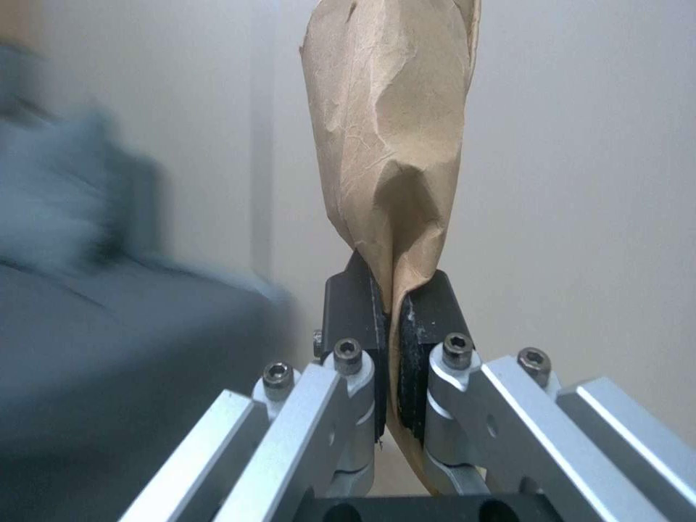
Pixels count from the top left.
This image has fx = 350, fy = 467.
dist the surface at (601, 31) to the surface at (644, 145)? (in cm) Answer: ~15.5 centimetres
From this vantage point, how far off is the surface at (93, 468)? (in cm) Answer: ~50.6 centimetres
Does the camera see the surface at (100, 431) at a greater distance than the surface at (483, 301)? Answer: no
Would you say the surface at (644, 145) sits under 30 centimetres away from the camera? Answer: no
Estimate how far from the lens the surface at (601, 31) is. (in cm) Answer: ~57.3 centimetres
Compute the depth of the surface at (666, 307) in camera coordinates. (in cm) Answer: ~57.5 centimetres
